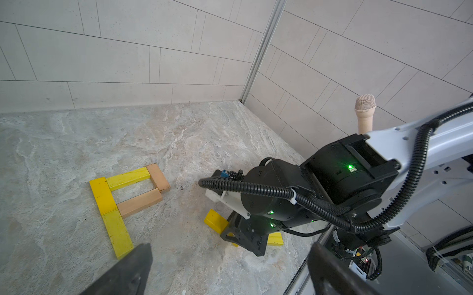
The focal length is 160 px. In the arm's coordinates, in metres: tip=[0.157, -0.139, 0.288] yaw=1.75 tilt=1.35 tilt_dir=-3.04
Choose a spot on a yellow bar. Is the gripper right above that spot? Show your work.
Yellow bar: pixel (101, 191)
Going straight down, the gripper lands: below the image
Gap right in the image ≈ -0.199 m
Gap up in the image ≈ 0.180 m
Image right, in the arm's axes = (cos(yaw), sin(yaw)) = (cos(1.75), sin(1.75)) = (-0.178, 0.984)
Image up, in the arm's axes = (-sin(yaw), cos(yaw)) = (-0.984, -0.178)
Move = gap right × image right + gap up × image up = -0.199 × (-0.178, 0.984) + 0.180 × (-0.984, -0.178) = (-0.142, -0.228) m
Target = tip + move = (0.157, -0.139) + (-0.142, -0.228) = (0.015, -0.367) m
Length of the move = √((-0.142)² + (-0.228)²) = 0.269 m
Lined up (within 0.02 m)? 0.269 ≥ 0.02, so no
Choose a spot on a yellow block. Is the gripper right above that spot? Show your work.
Yellow block: pixel (120, 180)
Going straight down, the gripper lands: below the image
Gap right in the image ≈ -0.177 m
Gap up in the image ≈ 0.215 m
Image right, in the arm's axes = (cos(yaw), sin(yaw)) = (cos(1.75), sin(1.75)) = (-0.178, 0.984)
Image up, in the arm's axes = (-sin(yaw), cos(yaw)) = (-0.984, -0.178)
Move = gap right × image right + gap up × image up = -0.177 × (-0.178, 0.984) + 0.215 × (-0.984, -0.178) = (-0.180, -0.212) m
Target = tip + move = (0.157, -0.139) + (-0.180, -0.212) = (-0.023, -0.351) m
Length of the move = √((-0.180)² + (-0.212)²) = 0.278 m
Lined up (within 0.02 m)? 0.278 ≥ 0.02, so no
